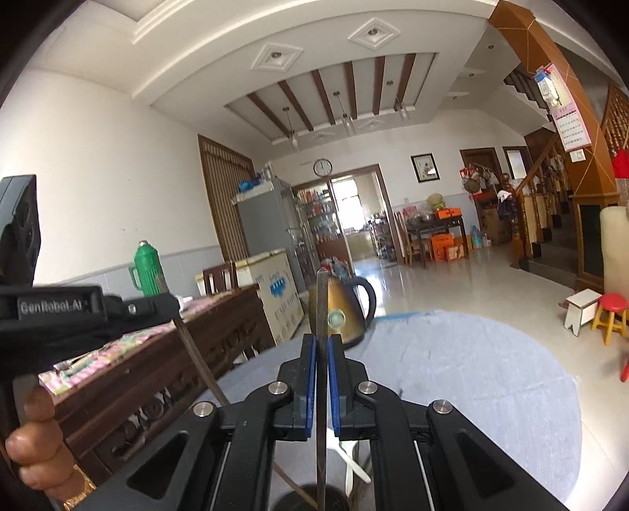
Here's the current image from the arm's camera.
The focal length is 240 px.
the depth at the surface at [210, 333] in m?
0.67 m.

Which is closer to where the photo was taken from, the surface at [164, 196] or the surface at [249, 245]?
The surface at [164, 196].

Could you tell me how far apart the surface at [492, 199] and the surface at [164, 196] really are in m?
5.47 m.

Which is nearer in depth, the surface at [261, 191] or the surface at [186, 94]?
The surface at [186, 94].

